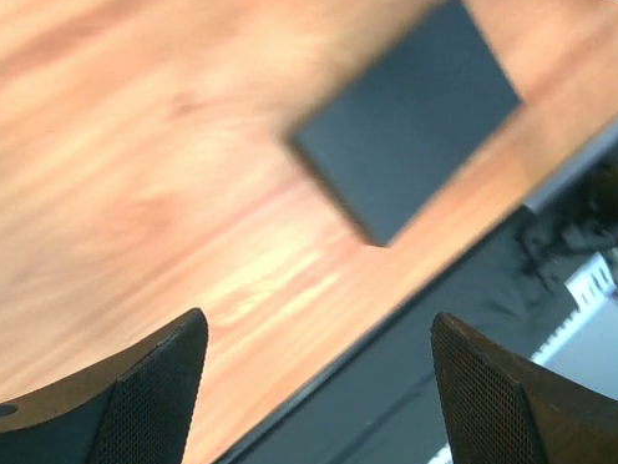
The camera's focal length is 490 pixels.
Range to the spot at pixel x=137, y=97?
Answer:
0.297m
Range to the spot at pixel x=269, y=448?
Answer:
0.340m
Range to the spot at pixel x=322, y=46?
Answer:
0.334m
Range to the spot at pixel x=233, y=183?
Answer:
0.320m
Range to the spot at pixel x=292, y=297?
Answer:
0.340m
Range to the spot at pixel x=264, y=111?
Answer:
0.324m
